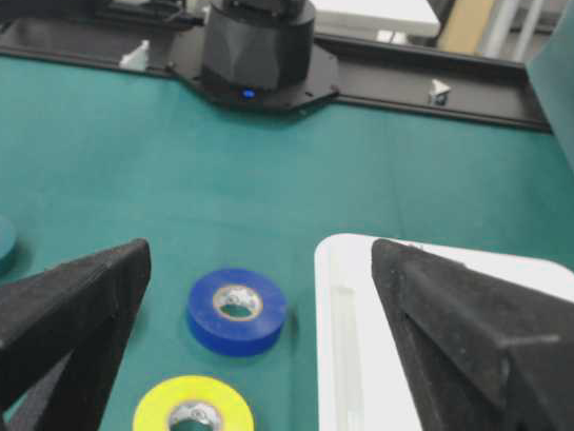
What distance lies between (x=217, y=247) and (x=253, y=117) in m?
0.216

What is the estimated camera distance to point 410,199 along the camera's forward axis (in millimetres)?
664

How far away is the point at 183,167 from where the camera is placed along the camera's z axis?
64.3cm

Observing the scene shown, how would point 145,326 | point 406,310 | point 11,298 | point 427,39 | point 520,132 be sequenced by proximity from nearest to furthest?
point 11,298 → point 406,310 → point 145,326 → point 520,132 → point 427,39

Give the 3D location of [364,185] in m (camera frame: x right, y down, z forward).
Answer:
(0.076, -0.029, 0.669)

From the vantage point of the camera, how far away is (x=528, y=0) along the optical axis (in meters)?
2.366

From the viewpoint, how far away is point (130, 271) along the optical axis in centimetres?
13.7

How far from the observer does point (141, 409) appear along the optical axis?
413 mm

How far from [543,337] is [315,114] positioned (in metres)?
0.685

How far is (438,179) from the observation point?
699 mm

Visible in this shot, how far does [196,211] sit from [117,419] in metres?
0.219

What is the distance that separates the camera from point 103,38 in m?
0.819

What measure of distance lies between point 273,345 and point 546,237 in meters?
0.309

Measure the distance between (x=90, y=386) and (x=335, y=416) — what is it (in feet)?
0.993

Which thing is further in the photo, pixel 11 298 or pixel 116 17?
pixel 116 17

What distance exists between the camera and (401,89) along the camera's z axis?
0.820m

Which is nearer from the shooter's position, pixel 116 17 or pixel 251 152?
pixel 251 152

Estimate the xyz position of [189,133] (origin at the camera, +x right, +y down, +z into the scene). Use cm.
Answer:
(-9.9, -8.3, 69.0)

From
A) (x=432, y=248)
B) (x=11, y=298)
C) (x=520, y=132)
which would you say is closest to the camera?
(x=11, y=298)

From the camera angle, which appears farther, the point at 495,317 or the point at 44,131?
the point at 44,131

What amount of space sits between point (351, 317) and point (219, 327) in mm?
109

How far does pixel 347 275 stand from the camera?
54.4 cm

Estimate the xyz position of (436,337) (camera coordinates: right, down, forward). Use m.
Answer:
(0.025, 0.021, 0.115)
